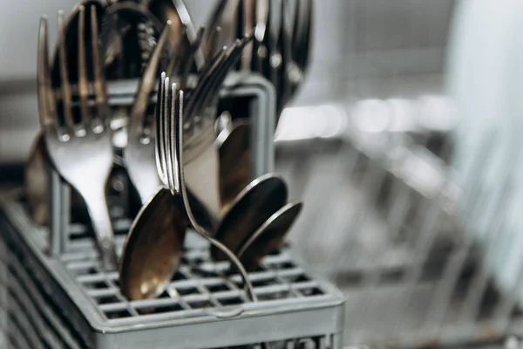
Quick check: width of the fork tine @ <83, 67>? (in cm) Somewhere near 0.3 centimeters.
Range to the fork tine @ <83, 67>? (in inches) About 20.1 inches from the camera.
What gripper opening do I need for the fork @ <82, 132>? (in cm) About 2.2 centimeters.
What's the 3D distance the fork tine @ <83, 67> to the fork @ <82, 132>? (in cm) Around 2.5 centimeters, point to point.
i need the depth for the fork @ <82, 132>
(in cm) Around 52.3 centimeters.
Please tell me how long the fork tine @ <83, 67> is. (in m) About 0.042 meters.
